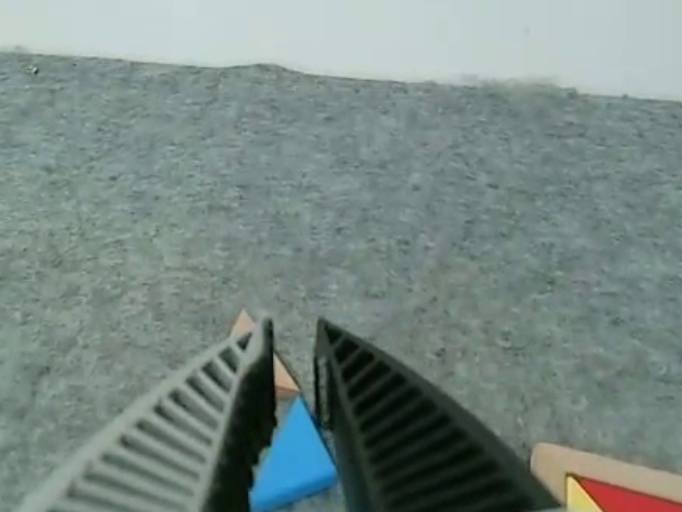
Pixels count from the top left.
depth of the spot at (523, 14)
approximately 447 millimetres
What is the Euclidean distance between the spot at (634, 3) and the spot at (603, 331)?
approximately 221 millimetres
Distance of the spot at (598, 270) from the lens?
approximately 359 millimetres
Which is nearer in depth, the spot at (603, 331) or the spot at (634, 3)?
the spot at (603, 331)
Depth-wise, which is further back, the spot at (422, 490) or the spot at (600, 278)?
the spot at (600, 278)
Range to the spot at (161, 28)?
approximately 483 millimetres
